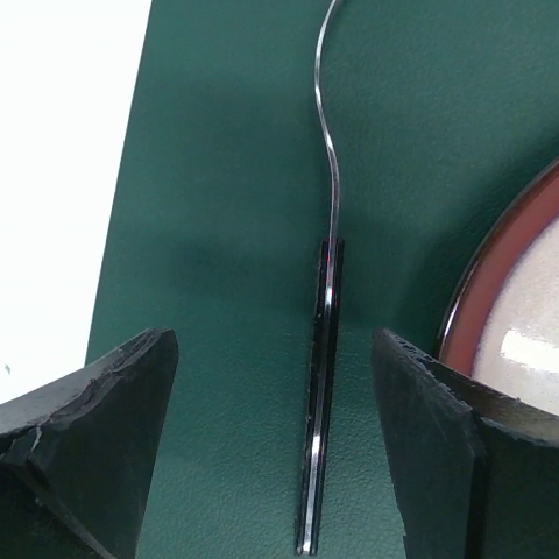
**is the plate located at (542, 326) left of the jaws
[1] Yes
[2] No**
2

